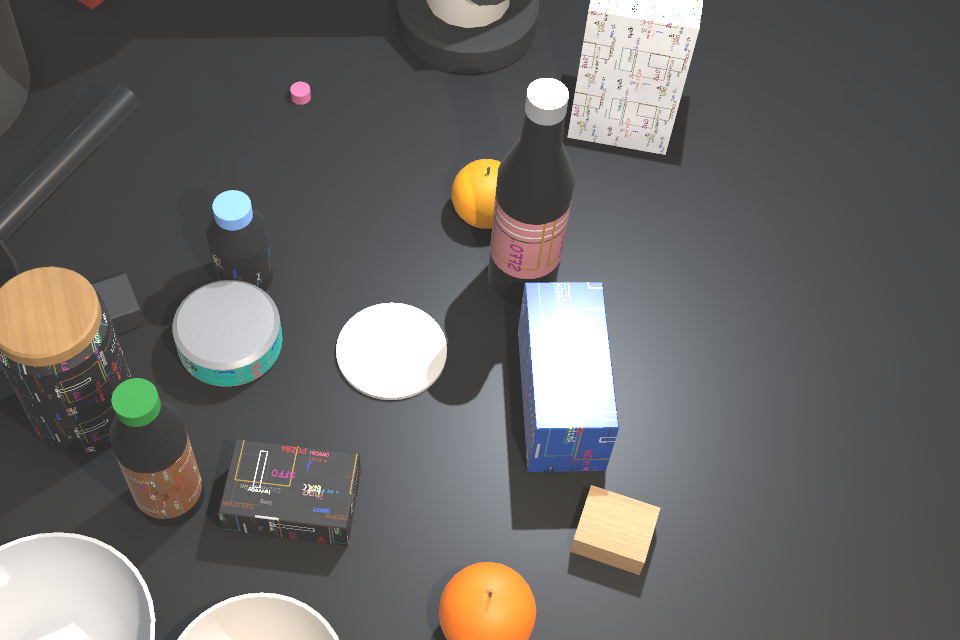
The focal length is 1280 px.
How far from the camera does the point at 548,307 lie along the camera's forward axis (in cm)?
100.2

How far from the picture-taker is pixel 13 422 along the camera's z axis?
1.01 metres

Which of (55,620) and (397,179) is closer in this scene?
(55,620)

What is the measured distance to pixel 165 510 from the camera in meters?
0.94

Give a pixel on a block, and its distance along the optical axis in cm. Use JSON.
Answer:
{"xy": [615, 530], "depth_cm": 95.9}

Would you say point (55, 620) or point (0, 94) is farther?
point (0, 94)

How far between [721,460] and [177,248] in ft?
1.61

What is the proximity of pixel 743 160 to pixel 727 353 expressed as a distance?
0.21 meters

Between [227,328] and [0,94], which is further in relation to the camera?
[0,94]

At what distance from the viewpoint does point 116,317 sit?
103.6 cm

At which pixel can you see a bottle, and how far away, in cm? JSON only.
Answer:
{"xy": [155, 454], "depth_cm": 87.5}

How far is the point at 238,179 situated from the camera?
114.7 cm

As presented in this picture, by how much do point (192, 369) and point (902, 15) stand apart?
793 mm

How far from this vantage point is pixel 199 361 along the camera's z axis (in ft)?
3.31

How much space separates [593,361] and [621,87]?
0.28 m

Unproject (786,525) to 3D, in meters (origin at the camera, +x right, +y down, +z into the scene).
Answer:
(0.237, 0.159, 0.995)

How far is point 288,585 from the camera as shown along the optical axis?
0.95m

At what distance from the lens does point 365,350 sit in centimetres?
105.5

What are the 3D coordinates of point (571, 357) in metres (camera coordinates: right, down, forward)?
(0.070, 0.029, 0.979)
